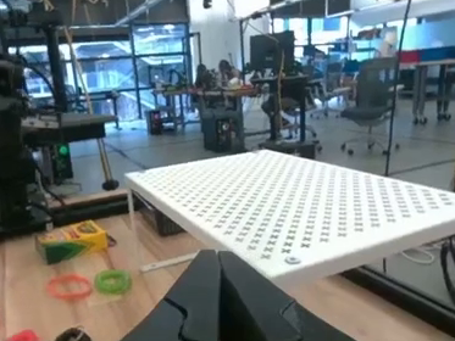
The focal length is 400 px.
Q1. how far is the white perforated stand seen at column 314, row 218 away from the gripper tips
(in metres) Just the number.
A1. 0.221

